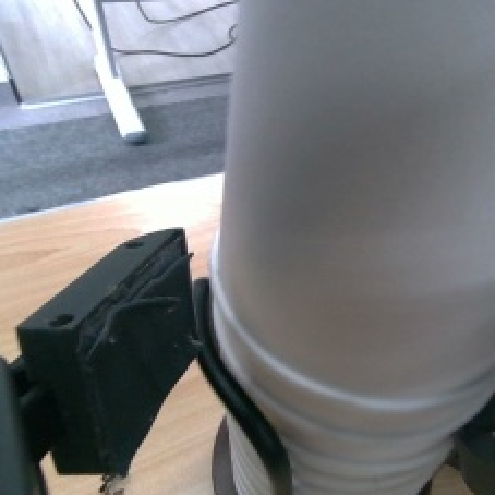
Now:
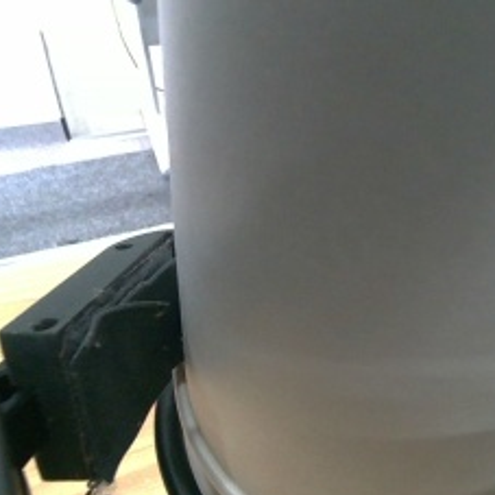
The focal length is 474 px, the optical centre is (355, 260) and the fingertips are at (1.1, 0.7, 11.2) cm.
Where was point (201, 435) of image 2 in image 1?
[239, 321]
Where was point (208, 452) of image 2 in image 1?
[246, 333]
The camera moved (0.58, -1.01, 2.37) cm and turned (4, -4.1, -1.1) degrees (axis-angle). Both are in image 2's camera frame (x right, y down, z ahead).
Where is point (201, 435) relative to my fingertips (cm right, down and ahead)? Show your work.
Match in image 1: (239, 321)
Lens distortion: small
Without the rotation = (239, 321) rotated by (-4, 4.1, 1.1) degrees = (272, 352)
Disparity in y = 352 - 435 = -83 px
Pixels from centre = 352 - 260 = 92 px
Depth = (focal length * move down - pixels from centre * move ahead) / disparity = (474 * (-1.01) - 92 * 2.37) / (-83) = (-478.74 - 218.04) / (-83) = -696.78 / (-83) = 8.4 cm
Right of the camera = (x - centre x) * depth / focal length = (201 - 355) * 8.4 / 474 = -2.7 cm
Down from the camera = (y - centre y) * depth / focal length = (435 - 260) * 8.4 / 474 = 3.1 cm
Offset = (right, down, depth) - fingertips = (-2.7, 3.1, 8.4) - (1.1, 0.7, 11.2) = (-3.8, 2.4, -2.8) cm
Between the fingers? maybe
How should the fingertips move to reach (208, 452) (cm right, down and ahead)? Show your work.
Match in image 1: (246, 333)
Lens distortion: small
Without the rotation = (246, 333) rotated by (-4, 4.1, 1.1) degrees = (278, 364)
Disparity in y = 364 - 452 = -88 px
Pixels from centre = 364 - 260 = 104 px
Depth = (focal length * move down - pixels from centre * move ahead) / disparity = (474 * (-1.01) - 104 * 2.37) / (-88) = (-478.74 - 246.48) / (-88) = -725.22 / (-88) = 8.2 cm
Right of the camera = (x - centre x) * depth / focal length = (208 - 355) * 8.2 / 474 = -2.5 cm
Down from the camera = (y - centre y) * depth / focal length = (452 - 260) * 8.2 / 474 = 3.3 cm
Offset = (right, down, depth) - fingertips = (-2.5, 3.3, 8.2) - (1.1, 0.7, 11.2) = (-3.6, 2.6, -3.0) cm
Between the fingers? maybe
